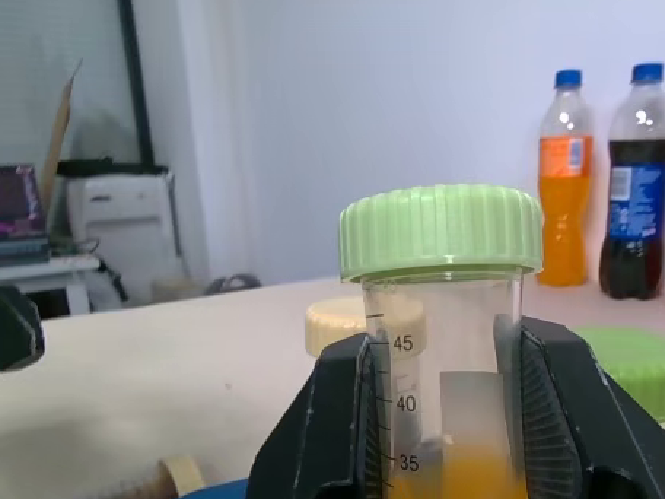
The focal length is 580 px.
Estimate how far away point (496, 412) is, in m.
0.094
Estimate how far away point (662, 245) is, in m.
0.631
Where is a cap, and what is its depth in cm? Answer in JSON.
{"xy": [465, 223], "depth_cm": 8.6}
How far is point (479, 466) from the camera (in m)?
0.093
